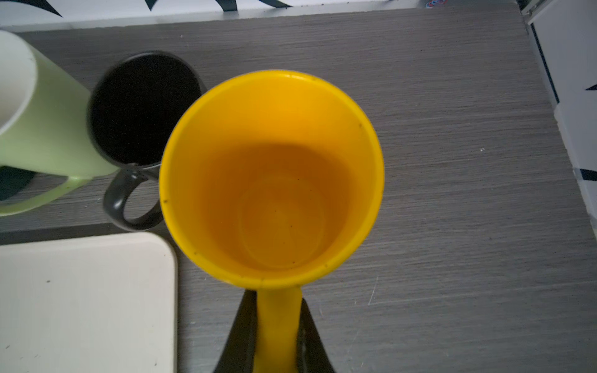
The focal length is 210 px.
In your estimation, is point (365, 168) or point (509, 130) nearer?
point (365, 168)

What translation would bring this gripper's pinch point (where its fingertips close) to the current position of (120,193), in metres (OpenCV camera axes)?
(-0.116, -0.047, 0.054)

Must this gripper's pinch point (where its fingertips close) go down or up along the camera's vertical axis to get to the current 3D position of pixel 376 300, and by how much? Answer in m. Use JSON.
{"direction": "down", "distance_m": 0.053}

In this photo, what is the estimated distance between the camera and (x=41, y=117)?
14.1cm

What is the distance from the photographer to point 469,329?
0.200m

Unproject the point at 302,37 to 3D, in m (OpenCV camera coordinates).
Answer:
(0.023, -0.183, 0.268)

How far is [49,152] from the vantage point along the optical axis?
0.158 metres

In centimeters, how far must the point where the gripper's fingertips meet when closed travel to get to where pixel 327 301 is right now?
13.1

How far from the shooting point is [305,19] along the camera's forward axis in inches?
10.79

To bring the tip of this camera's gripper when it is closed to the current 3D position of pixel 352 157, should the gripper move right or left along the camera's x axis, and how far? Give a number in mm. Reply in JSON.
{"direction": "right", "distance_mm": 29}

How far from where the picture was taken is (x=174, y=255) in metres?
0.208

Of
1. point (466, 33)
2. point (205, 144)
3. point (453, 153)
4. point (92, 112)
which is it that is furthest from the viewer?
point (466, 33)

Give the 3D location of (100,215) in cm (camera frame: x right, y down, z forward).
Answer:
(-19.6, 2.6, 22.3)

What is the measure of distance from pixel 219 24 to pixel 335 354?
1.246 ft

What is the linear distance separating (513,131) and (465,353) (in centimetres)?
23.0

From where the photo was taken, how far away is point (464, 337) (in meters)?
0.199

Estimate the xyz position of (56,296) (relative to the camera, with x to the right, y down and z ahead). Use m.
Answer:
(-0.225, 0.099, 0.205)

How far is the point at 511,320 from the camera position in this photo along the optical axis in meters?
0.202

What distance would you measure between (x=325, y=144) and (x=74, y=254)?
272mm

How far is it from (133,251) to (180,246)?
0.635ft

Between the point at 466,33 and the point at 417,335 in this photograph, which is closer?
the point at 417,335

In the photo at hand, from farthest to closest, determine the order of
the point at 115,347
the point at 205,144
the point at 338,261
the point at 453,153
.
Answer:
the point at 453,153, the point at 115,347, the point at 205,144, the point at 338,261

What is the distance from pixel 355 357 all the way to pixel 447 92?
0.293m

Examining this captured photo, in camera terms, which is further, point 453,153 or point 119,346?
point 453,153

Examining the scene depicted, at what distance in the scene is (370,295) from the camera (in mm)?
206

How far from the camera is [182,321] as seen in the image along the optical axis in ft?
0.663

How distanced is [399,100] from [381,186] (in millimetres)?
231
